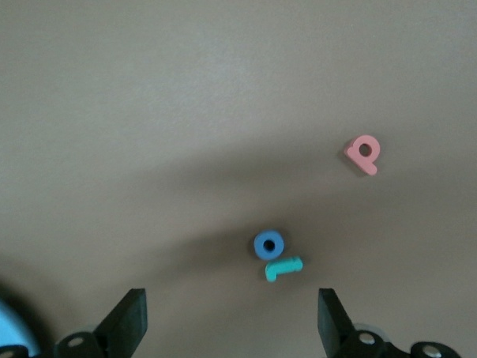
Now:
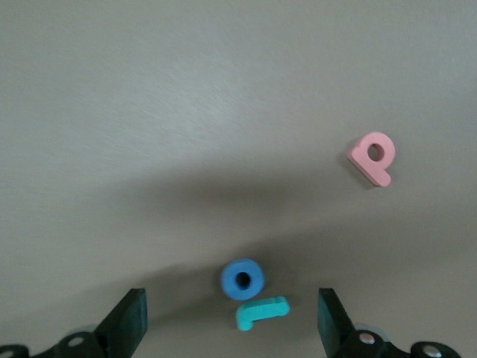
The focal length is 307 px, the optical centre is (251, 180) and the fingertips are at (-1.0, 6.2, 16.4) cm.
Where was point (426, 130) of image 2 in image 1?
[405, 132]
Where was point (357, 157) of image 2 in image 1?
[351, 154]
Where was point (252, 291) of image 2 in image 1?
[276, 252]
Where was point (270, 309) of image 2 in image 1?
[289, 266]
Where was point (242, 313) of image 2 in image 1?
[269, 269]
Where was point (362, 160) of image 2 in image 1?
[355, 156]
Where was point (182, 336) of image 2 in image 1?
[226, 285]
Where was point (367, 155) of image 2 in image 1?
[359, 152]
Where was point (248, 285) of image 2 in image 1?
[273, 249]
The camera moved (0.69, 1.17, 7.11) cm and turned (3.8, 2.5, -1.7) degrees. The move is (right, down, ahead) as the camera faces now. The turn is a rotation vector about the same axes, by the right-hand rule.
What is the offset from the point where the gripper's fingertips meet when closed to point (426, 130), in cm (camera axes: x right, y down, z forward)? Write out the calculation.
Match in image 1: (405, 132)
Lens distortion: small
Corrected for the turn = (405, 132) rotated by (-3.8, -2.5, 1.7) degrees = (389, 158)
Shift in x = 389 − 426 = -37 px
Pixels from centre = 389 − 251 = 138 px
Depth = (focal length × move right − pixels from centre × move ahead) ÷ shift = (307 × 0.69 − 138 × 7.11) ÷ (-37) = (211.83 − 981.18) ÷ (-37) = -769.35 ÷ (-37) = 20.8 cm
Right of the camera = (x − centre x) × depth ÷ focal length = (426 − 251) × 20.8 ÷ 307 = 11.9 cm
Down from the camera = (y − centre y) × depth ÷ focal length = (130 − 180) × 20.8 ÷ 307 = -3.4 cm
From the fingertips = (right, down, depth) − fingertips = (11.9, -3.4, 20.8) − (-1.0, 6.2, 16.4) = (12.9, -9.6, 4.4) cm
Would closing now pinch that exact spot? no
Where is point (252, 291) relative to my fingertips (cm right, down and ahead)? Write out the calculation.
Match in image 1: (276, 252)
Lens distortion: small
Corrected for the turn = (276, 252) rotated by (-3.8, -2.5, 1.7) degrees = (260, 274)
Shift in y = 274 − 291 = -17 px
Pixels from centre = 274 − 180 = 94 px
Depth = (focal length × move down − pixels from centre × move ahead) ÷ shift = (307 × 1.17 − 94 × 7.11) ÷ (-17) = (359.19 − 668.34) ÷ (-17) = -309.15 ÷ (-17) = 18.2 cm
Right of the camera = (x − centre x) × depth ÷ focal length = (252 − 251) × 18.2 ÷ 307 = 0.1 cm
Down from the camera = (y − centre y) × depth ÷ focal length = (291 − 180) × 18.2 ÷ 307 = 6.6 cm
From the fingertips = (right, down, depth) − fingertips = (0.1, 6.6, 18.2) − (-1.0, 6.2, 16.4) = (1.1, 0.4, 1.8) cm
Would closing now pinch that exact spot? no
